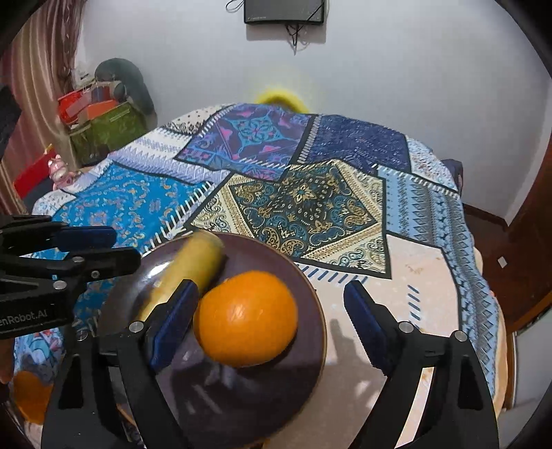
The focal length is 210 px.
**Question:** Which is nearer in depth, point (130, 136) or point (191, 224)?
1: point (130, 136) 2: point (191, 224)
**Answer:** 2: point (191, 224)

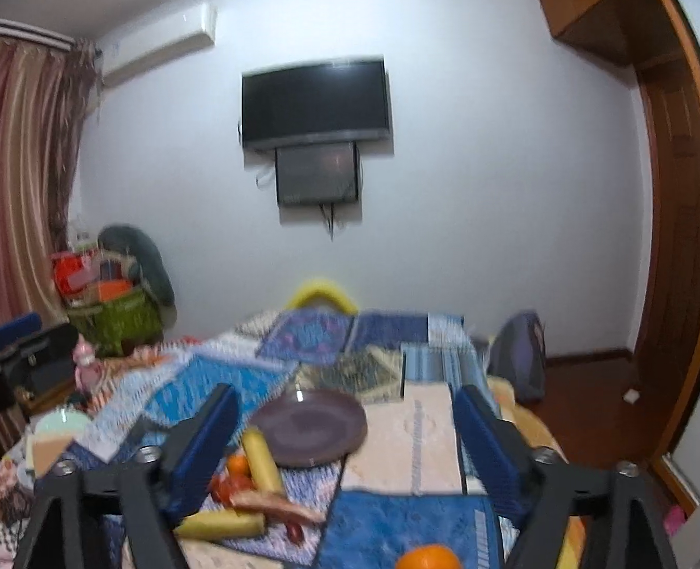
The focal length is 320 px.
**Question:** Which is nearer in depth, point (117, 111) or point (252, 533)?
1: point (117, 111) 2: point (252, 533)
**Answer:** 2: point (252, 533)

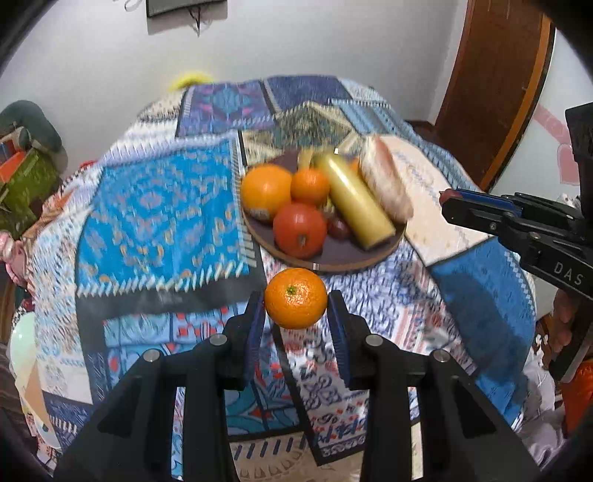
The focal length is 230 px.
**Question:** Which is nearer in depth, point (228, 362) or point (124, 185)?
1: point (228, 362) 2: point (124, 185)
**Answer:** 1: point (228, 362)

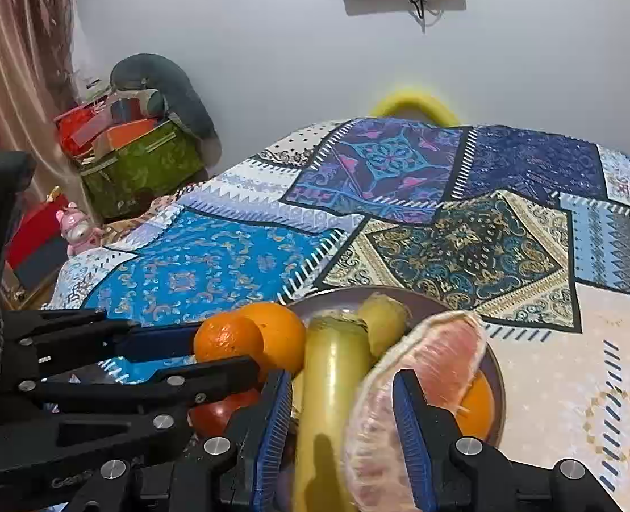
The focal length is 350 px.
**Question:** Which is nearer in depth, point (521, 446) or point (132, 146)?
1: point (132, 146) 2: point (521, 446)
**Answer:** 2: point (521, 446)

